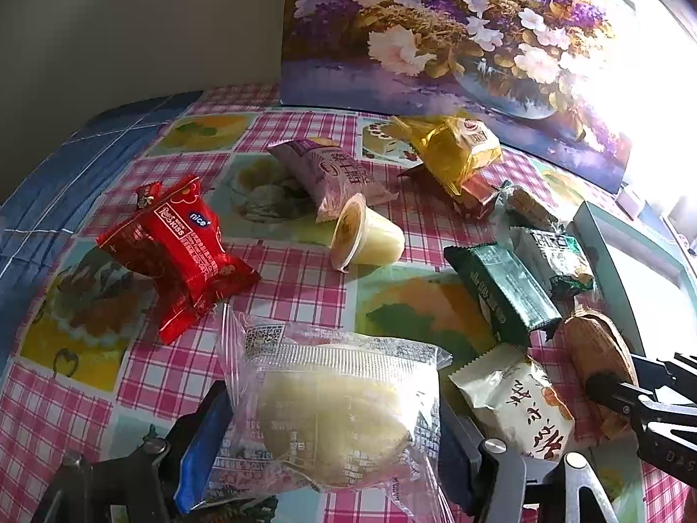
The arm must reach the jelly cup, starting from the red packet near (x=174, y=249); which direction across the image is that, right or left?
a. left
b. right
b
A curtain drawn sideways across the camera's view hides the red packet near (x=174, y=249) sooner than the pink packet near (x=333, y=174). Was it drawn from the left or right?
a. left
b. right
a
